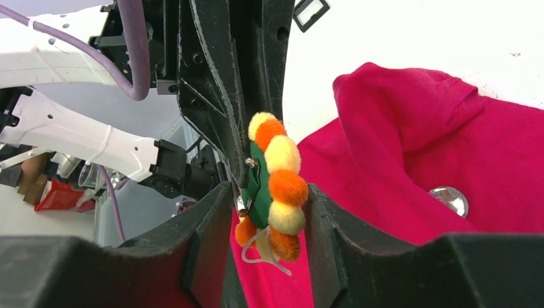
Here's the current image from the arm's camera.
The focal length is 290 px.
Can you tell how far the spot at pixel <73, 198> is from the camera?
It's about 233.5 cm away.
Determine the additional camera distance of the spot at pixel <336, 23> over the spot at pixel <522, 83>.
Depth difference is 22.3 cm.
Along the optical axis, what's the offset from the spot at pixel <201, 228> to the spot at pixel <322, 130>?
I'd say 37.6 cm.
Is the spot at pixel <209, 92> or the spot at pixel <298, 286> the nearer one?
Pretty sure it's the spot at pixel <209, 92>.
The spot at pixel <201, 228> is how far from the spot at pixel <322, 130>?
Around 39.3 cm, point to point.
